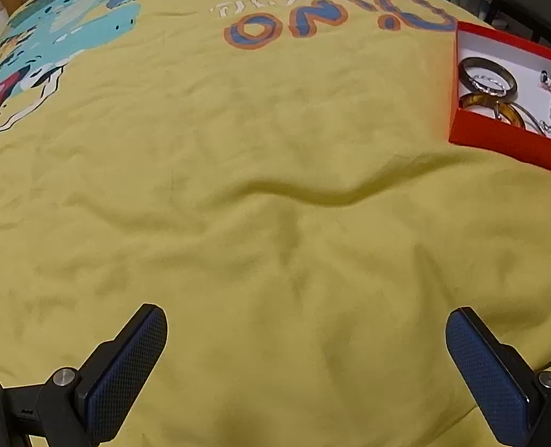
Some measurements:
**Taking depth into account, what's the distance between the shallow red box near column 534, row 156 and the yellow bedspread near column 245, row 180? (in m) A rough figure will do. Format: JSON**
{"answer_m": 0.24}

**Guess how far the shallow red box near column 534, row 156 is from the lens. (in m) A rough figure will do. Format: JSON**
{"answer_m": 0.21}

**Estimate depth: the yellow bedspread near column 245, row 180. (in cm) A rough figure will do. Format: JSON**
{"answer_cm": 24}

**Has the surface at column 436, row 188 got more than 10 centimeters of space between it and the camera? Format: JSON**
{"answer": true}

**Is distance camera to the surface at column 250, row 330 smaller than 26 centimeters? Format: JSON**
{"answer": true}

